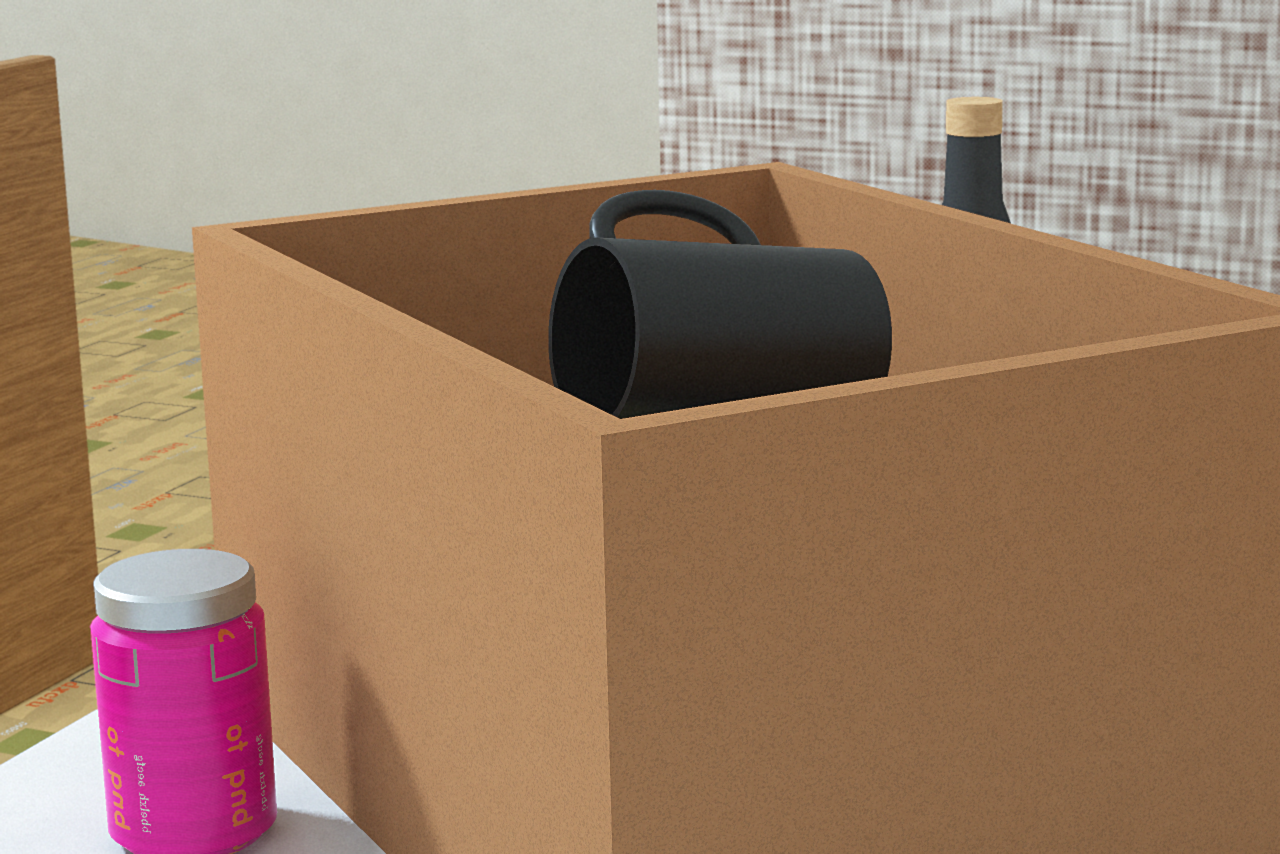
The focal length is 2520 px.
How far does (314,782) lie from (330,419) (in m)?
0.175

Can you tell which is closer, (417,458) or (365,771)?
(417,458)

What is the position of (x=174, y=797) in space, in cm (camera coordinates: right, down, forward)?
(-18.1, 14.4, 97.9)

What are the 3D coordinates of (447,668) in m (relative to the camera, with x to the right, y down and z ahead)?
(-0.069, 0.087, 0.908)

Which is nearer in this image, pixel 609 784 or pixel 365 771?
pixel 609 784

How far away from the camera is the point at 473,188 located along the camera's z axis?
5305 millimetres

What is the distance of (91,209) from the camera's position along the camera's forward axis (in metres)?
6.027

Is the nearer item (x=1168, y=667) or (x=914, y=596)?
(x=914, y=596)

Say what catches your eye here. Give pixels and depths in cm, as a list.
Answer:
- mug (708,314): 93.3 cm

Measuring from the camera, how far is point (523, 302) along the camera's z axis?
117.7 cm

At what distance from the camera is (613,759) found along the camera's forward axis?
79.4 centimetres

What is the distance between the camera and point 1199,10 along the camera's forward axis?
1.523 meters

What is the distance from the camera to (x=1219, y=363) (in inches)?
34.41

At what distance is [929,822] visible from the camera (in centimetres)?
86.0

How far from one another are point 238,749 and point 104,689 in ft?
0.187

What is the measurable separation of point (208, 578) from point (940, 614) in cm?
30.3

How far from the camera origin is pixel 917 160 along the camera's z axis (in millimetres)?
1622

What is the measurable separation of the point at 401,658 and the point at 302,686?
4.95 inches
